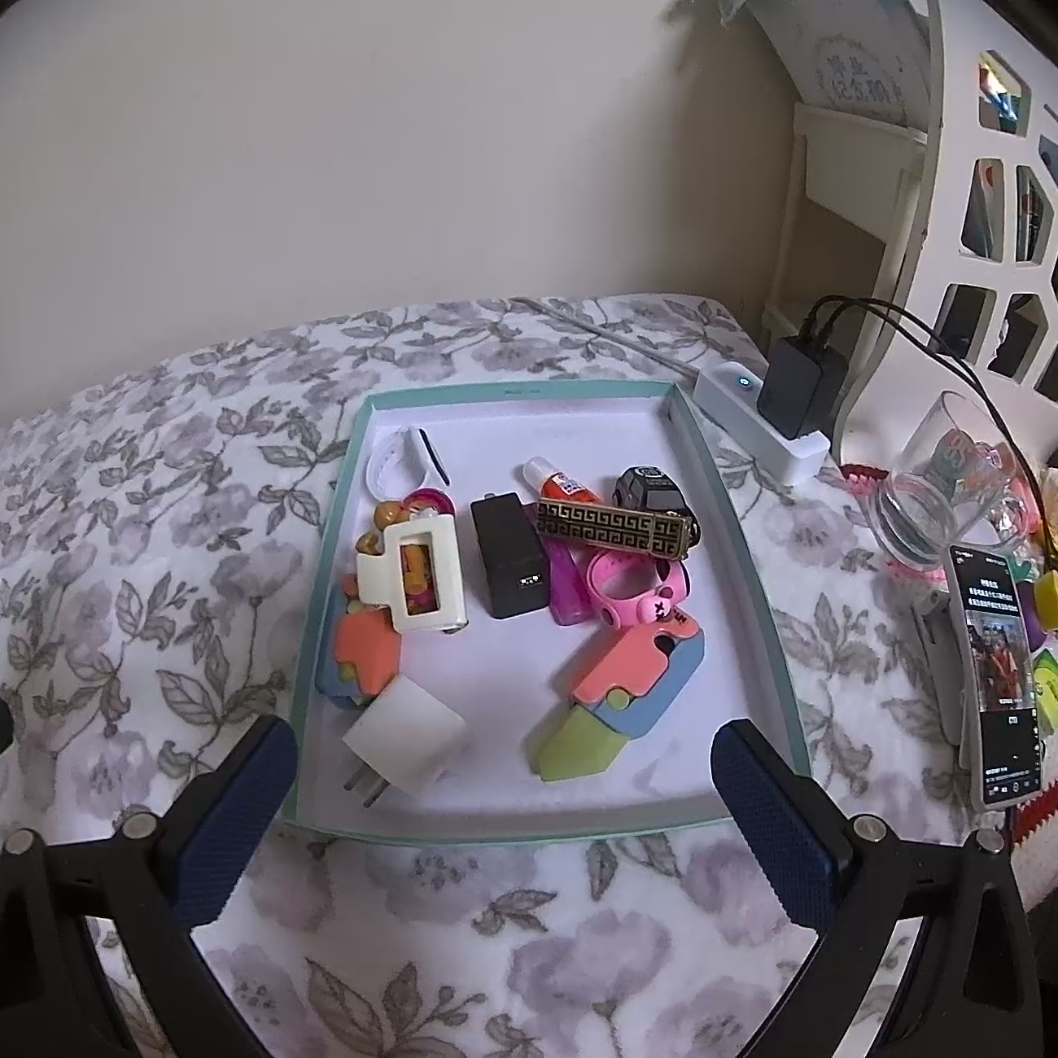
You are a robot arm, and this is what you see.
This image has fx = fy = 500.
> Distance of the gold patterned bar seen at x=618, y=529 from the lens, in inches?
approx. 9.3 in
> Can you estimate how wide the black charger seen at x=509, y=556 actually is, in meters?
approx. 0.029 m
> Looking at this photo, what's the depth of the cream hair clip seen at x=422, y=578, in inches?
approx. 8.9 in
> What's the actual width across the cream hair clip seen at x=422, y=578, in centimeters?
approx. 4.9 cm
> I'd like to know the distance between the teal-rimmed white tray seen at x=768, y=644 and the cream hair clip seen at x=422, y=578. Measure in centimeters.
approx. 16.9 cm
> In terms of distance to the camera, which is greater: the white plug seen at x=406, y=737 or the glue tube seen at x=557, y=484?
the glue tube
